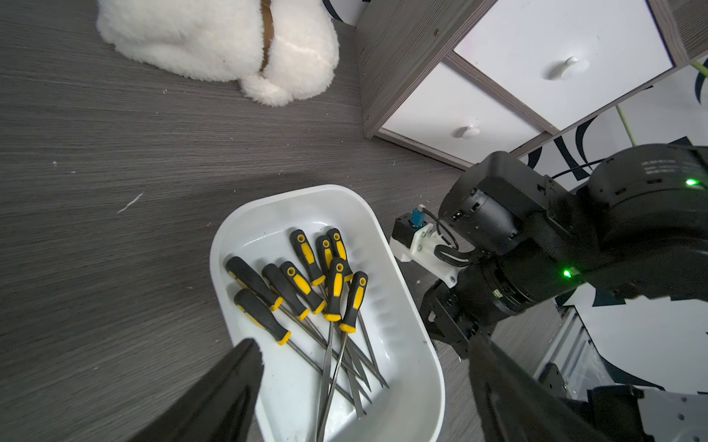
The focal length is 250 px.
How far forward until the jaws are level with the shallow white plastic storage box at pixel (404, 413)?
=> About 0.075 metres along the axis.
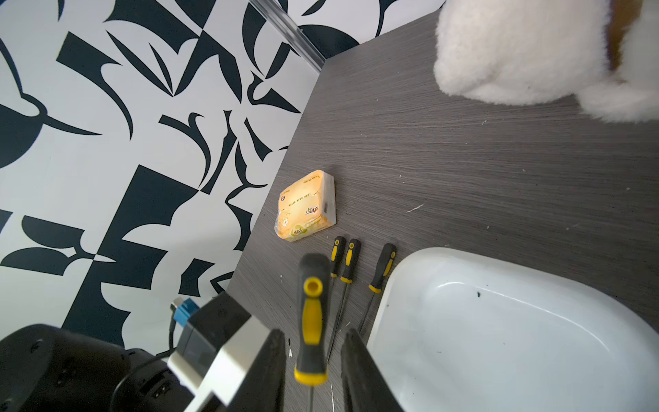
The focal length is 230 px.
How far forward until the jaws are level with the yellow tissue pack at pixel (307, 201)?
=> About 0.323 metres along the axis.
